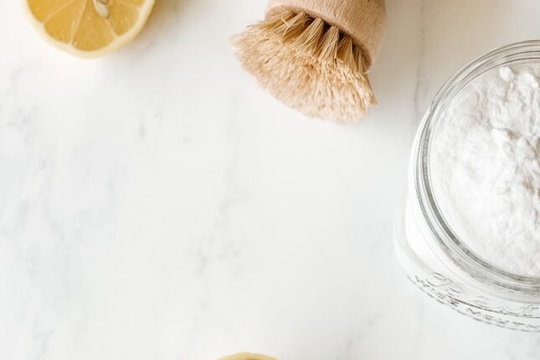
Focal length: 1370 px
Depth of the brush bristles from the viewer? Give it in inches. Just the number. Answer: 21.7
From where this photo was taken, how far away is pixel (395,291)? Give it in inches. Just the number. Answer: 22.9
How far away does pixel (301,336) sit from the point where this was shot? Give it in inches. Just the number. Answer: 22.9
